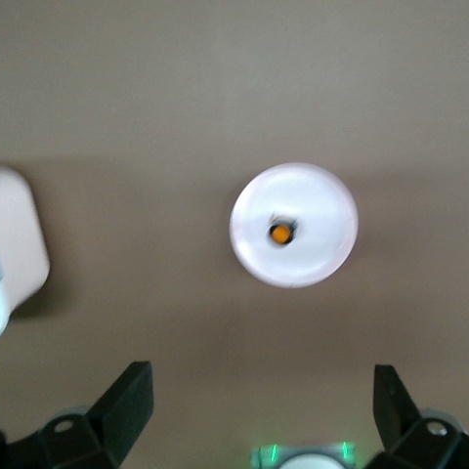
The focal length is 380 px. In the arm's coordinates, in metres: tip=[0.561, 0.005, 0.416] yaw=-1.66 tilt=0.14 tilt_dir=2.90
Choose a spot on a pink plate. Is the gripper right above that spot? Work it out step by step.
Pink plate: at (320, 252)
Spot straight below the gripper: (287, 204)
Gap right in the image ≈ 0.051 m
Gap up in the image ≈ -0.076 m
Image right, in the arm's axes = (cos(yaw), sin(yaw)) = (cos(-1.66), sin(-1.66)) = (-0.089, -0.996)
Image up, in the arm's axes = (-sin(yaw), cos(yaw)) = (0.996, -0.089)
Move = gap right × image right + gap up × image up = 0.051 × (-0.089, -0.996) + (-0.076) × (0.996, -0.089) = (-0.080, -0.044) m
Target = tip + move = (0.561, 0.005) + (-0.080, -0.044) = (0.481, -0.039) m
Length of the move = √((-0.080)² + (-0.044)²) = 0.091 m
Lined up (within 0.02 m)? 0.091 ≥ 0.02, so no
